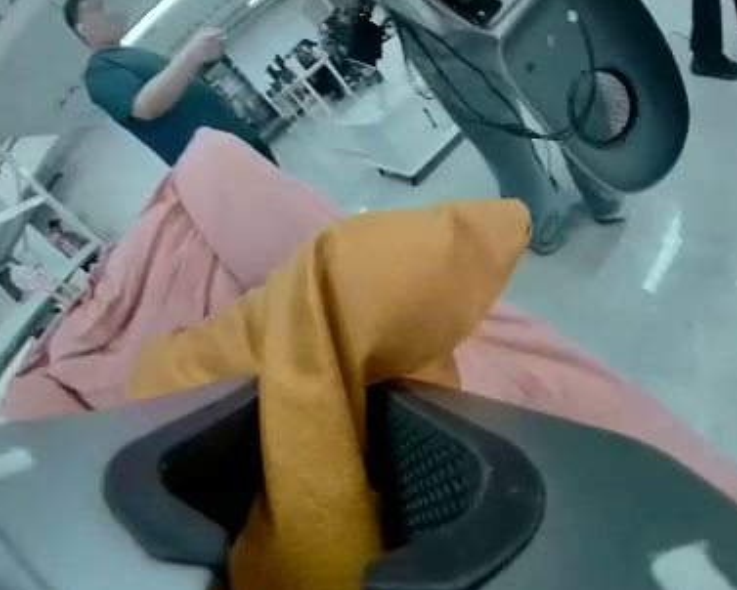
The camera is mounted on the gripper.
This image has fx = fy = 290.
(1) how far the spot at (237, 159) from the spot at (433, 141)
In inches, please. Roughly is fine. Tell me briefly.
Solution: The straight-line distance between the spot at (237, 159) and the spot at (433, 141) is 56 inches.
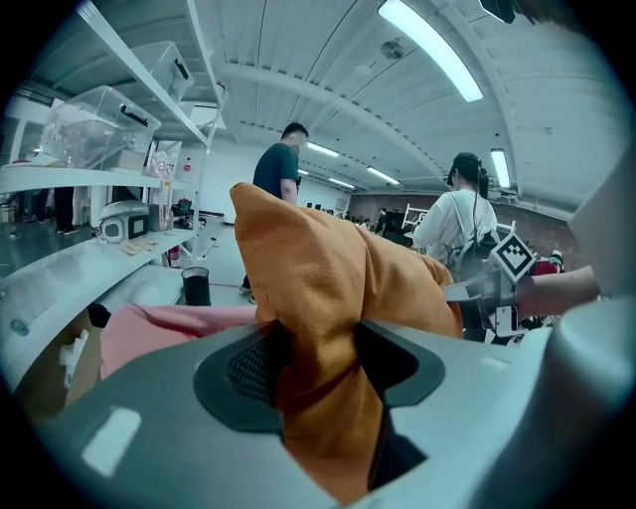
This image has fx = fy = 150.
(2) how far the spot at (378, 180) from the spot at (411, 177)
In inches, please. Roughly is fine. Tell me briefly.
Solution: The straight-line distance between the spot at (378, 180) and the spot at (411, 177) is 56 inches.
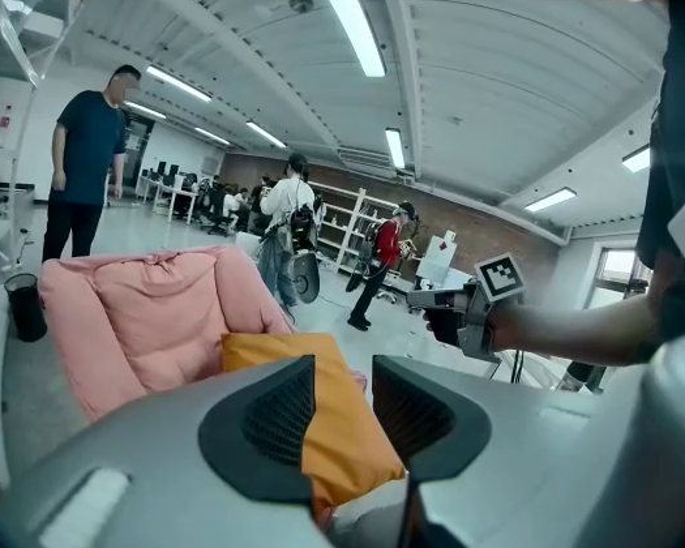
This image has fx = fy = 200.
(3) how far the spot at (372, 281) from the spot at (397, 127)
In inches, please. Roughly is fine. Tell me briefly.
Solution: The straight-line distance between the spot at (372, 281) and the spot at (397, 127) is 105 inches.
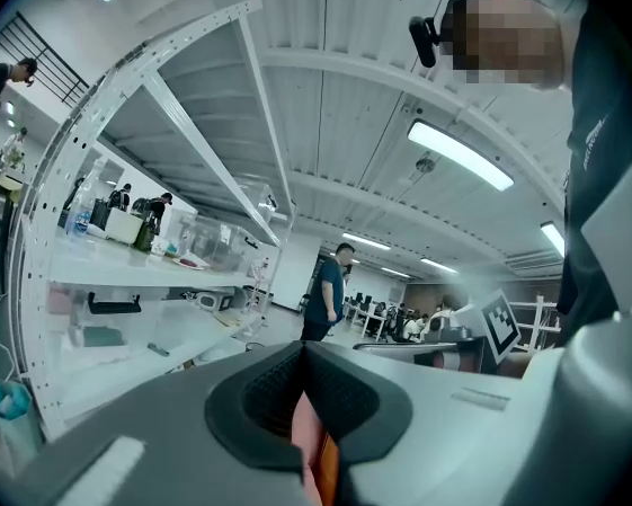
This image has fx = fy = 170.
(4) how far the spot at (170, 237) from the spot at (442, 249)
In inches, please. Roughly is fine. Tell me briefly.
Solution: The straight-line distance between the spot at (170, 237) and the spot at (442, 249) is 208 inches.
